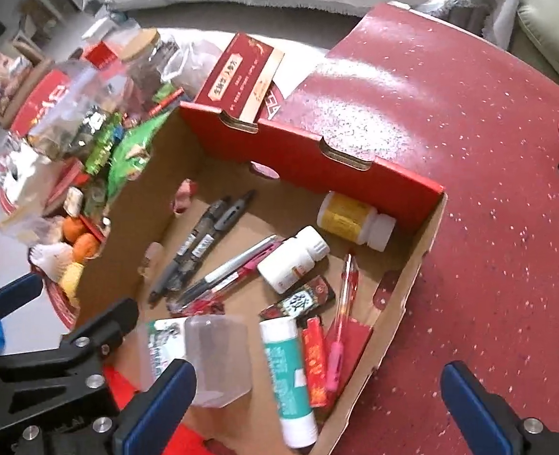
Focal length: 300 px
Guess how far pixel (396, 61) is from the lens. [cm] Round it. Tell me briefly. Roughly 33cm from the viewpoint.
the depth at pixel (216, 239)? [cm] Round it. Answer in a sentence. It's about 29cm away.
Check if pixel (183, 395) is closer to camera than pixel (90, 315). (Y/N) Y.
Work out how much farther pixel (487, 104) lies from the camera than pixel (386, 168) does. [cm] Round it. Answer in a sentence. Pixel (487, 104) is farther by 9cm.
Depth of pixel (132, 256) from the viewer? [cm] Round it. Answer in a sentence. It's roughly 28cm from the lens.
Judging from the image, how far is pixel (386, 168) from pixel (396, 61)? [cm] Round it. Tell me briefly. Around 25cm.
